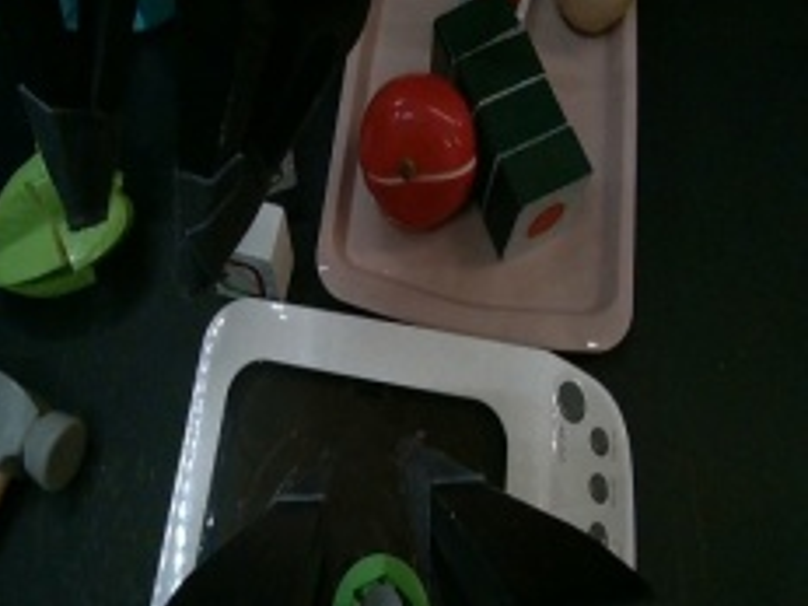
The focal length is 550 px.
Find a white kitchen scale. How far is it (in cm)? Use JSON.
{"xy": [578, 460], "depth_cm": 21.8}
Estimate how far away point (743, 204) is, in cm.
27.2
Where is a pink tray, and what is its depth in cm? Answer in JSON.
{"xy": [610, 215], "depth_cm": 27.1}
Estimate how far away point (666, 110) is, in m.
0.288
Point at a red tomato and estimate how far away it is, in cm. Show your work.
Pixel: (421, 145)
Edges: (358, 152), (477, 152)
Size in the image = 477 - 358 = 119 px
Actual size ≈ 5.3 cm
Depth = focal length * actual size / size in the image = 550 * 5.3 / 119 = 24.5 cm
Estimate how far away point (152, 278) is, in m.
0.274
